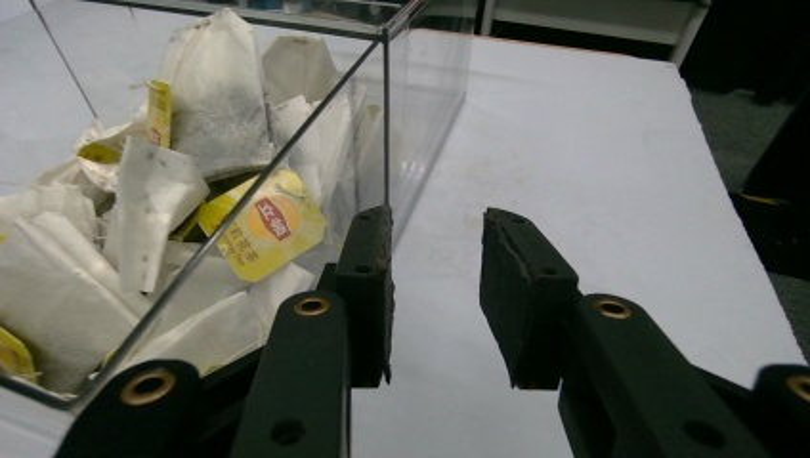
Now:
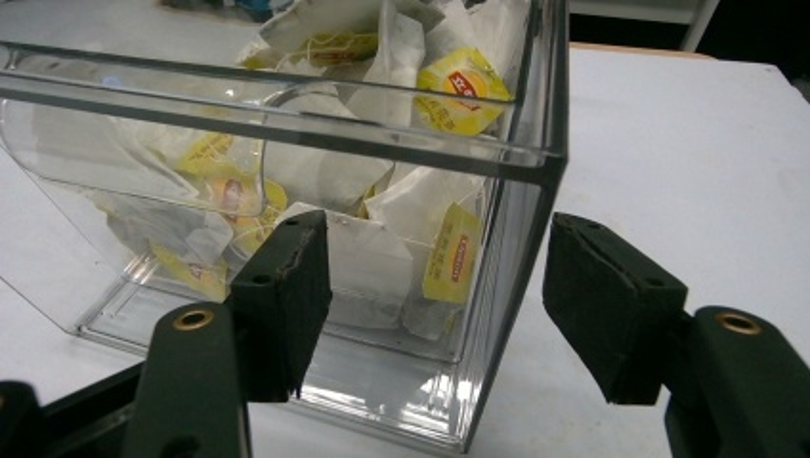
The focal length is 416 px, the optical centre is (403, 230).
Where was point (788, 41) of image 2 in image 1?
[766, 66]
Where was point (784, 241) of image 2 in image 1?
[631, 170]
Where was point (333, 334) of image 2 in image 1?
hidden
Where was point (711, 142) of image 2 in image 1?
[606, 110]
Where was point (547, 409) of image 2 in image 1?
[444, 245]
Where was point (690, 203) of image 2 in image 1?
[575, 146]
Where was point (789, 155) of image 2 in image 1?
[658, 121]
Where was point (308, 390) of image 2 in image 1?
hidden
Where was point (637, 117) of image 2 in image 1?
[556, 92]
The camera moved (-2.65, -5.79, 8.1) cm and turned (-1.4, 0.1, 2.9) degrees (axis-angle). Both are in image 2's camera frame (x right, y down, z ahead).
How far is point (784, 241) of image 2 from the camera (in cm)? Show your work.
In image 1: (631, 170)
Lens distortion: small
Without the rotation = (631, 170) rotated by (1.4, -0.1, -2.9) degrees = (627, 148)
Parallax in x = 627 - 784 = -157 px
Pixels from centre = 627 - 403 = 224 px
Depth = (focal length * move right - pixels from centre * move ahead) / parallax = (416 * (-2.65) - 224 * 8.1) / (-157) = (-1102.4 - 1814.4) / (-157) = -2916.8 / (-157) = 18.6 cm
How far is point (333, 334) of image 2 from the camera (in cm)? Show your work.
In image 1: hidden, so can't triangulate
Estimated depth ~ 15.7 cm
